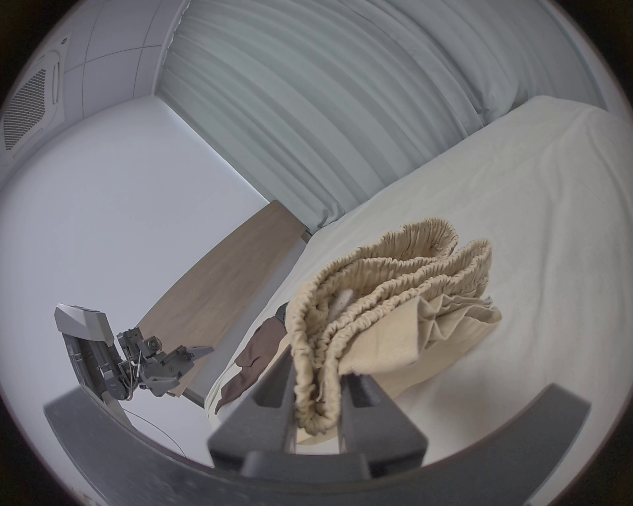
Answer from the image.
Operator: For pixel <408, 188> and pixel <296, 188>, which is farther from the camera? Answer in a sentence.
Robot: In terms of distance to the camera, between pixel <408, 188> and pixel <296, 188> the larger belongs to pixel <296, 188>.
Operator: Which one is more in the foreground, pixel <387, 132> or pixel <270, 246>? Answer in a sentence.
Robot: In the depth comparison of pixel <387, 132> and pixel <270, 246>, the closer one is pixel <387, 132>.
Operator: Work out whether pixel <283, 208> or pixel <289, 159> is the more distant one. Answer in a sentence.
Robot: Of pixel <283, 208> and pixel <289, 159>, the one with the larger depth is pixel <283, 208>.
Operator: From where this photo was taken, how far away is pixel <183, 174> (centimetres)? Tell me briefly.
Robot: Pixel <183, 174> lies at roughly 106.6 cm from the camera.
